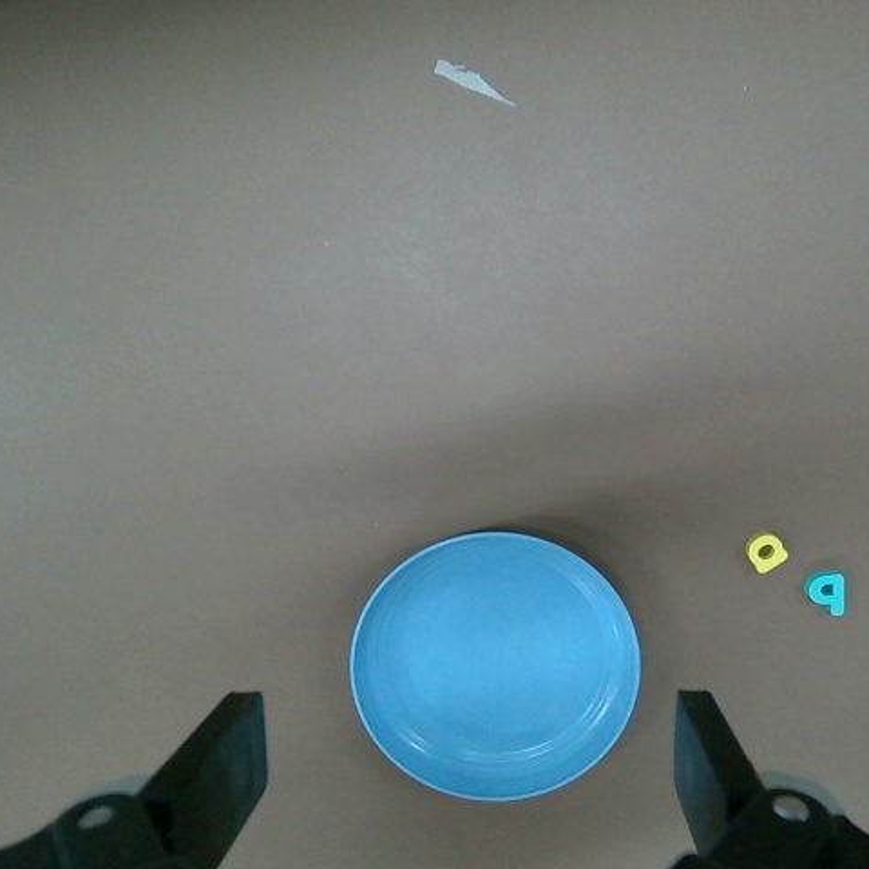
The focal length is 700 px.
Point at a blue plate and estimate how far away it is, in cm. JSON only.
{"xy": [496, 656], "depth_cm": 49.5}
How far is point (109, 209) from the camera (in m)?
0.446
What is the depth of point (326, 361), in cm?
46.5
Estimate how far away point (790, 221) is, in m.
0.454
